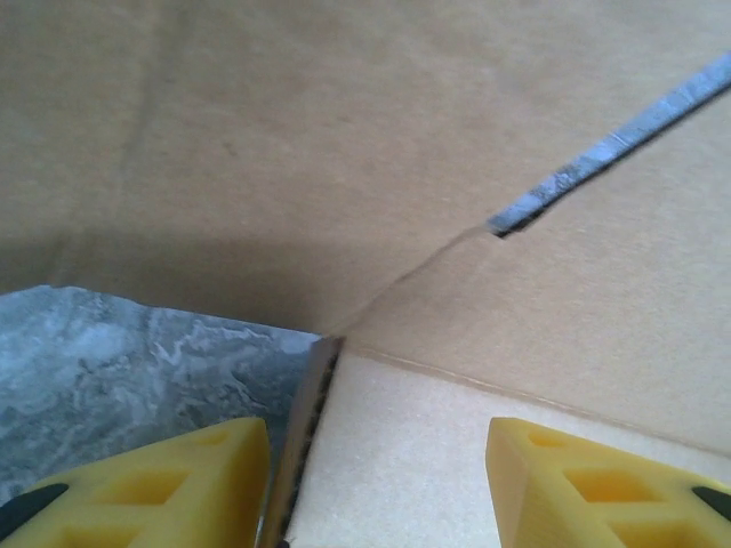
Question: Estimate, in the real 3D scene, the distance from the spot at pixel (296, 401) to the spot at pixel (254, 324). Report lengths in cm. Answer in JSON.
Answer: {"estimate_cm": 2.3}

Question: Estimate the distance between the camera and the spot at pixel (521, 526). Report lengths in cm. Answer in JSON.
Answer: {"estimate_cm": 7.4}

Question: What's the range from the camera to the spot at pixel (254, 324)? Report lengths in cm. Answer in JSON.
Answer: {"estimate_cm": 11.5}

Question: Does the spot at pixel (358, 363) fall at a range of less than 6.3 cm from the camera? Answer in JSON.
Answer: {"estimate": false}

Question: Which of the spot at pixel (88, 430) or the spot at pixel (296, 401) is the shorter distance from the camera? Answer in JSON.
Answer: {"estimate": "spot at pixel (88, 430)"}

